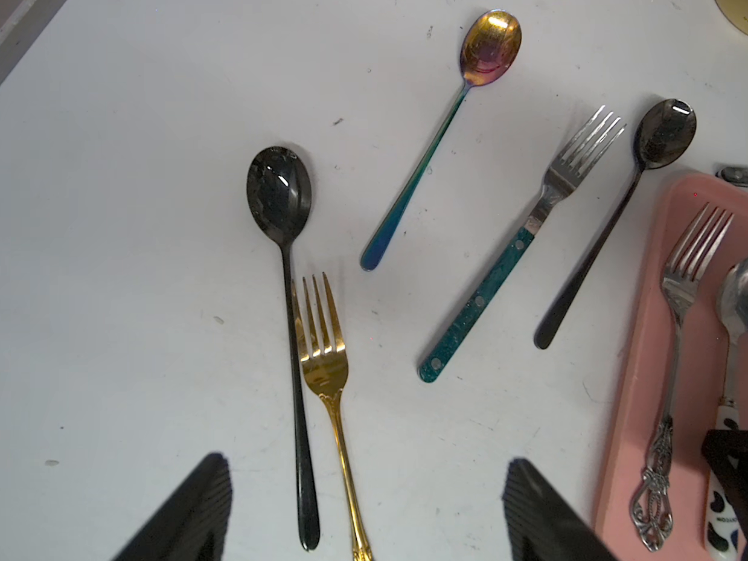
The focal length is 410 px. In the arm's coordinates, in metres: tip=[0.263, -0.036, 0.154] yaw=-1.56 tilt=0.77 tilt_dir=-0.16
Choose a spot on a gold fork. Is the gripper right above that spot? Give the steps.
Gold fork: at (323, 363)
Spot straight below the gripper: (332, 414)
Error right in the picture ≈ -0.006 m
Error up in the picture ≈ 0.027 m
Picture right, in the arm's axes = (cos(yaw), sin(yaw)) = (cos(-1.56), sin(-1.56)) = (0.011, -1.000)
Picture up, in the arm's axes = (-sin(yaw), cos(yaw)) = (1.000, 0.011)
Move = error right · picture right + error up · picture up = -0.006 · (0.011, -1.000) + 0.027 · (1.000, 0.011) = (0.027, 0.006) m
Target = tip + move = (0.263, -0.036) + (0.027, 0.006) = (0.290, -0.030) m
Distance to move = √(0.027² + 0.006²) = 0.028 m
Lined up (within 0.02 m)? 0.028 ≥ 0.02, so no
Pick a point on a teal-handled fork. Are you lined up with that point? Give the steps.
Teal-handled fork: at (581, 154)
Spot straight below the gripper: (332, 414)
Error right in the picture ≈ 0.183 m
Error up in the picture ≈ 0.167 m
Picture right, in the arm's axes = (cos(yaw), sin(yaw)) = (cos(-1.56), sin(-1.56)) = (0.011, -1.000)
Picture up, in the arm's axes = (-sin(yaw), cos(yaw)) = (1.000, 0.011)
Move = error right · picture right + error up · picture up = 0.183 · (0.011, -1.000) + 0.167 · (1.000, 0.011) = (0.169, -0.181) m
Target = tip + move = (0.263, -0.036) + (0.169, -0.181) = (0.432, -0.217) m
Distance to move = √(0.169² + (-0.181)²) = 0.248 m
Lined up (within 0.02 m)? 0.248 ≥ 0.02, so no
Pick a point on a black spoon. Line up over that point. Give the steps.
Black spoon: at (665, 134)
Spot straight below the gripper: (332, 414)
Error right in the picture ≈ 0.243 m
Error up in the picture ≈ 0.178 m
Picture right, in the arm's axes = (cos(yaw), sin(yaw)) = (cos(-1.56), sin(-1.56)) = (0.011, -1.000)
Picture up, in the arm's axes = (-sin(yaw), cos(yaw)) = (1.000, 0.011)
Move = error right · picture right + error up · picture up = 0.243 · (0.011, -1.000) + 0.178 · (1.000, 0.011) = (0.181, -0.241) m
Target = tip + move = (0.263, -0.036) + (0.181, -0.241) = (0.444, -0.277) m
Distance to move = √(0.181² + (-0.241)²) = 0.301 m
Lined up already (within 0.02 m)? 0.301 ≥ 0.02, so no
